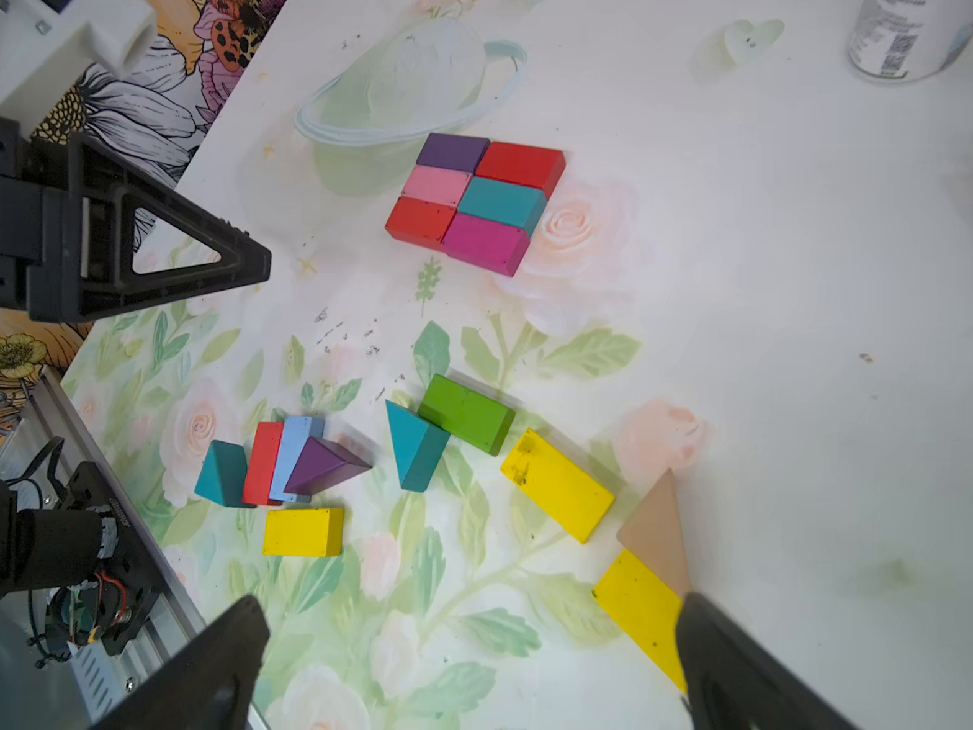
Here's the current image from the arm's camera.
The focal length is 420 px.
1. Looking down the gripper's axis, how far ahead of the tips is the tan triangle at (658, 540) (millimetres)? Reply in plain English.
The approach-axis offset between the TCP and the tan triangle at (658, 540) is 78 mm.
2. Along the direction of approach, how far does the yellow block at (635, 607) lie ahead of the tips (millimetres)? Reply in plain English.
The approach depth from the fingertips to the yellow block at (635, 607) is about 71 mm.
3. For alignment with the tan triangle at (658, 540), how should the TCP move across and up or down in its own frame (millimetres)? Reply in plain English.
In the gripper's own frame, pointing the fingers straight at the tan triangle at (658, 540) calls for a shift of 86 mm right and 61 mm down.
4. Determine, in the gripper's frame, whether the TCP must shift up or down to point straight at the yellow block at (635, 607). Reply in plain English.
In the gripper's frame, the vertical direction toward the yellow block at (635, 607) is down.
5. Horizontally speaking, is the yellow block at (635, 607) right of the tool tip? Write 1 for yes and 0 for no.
1
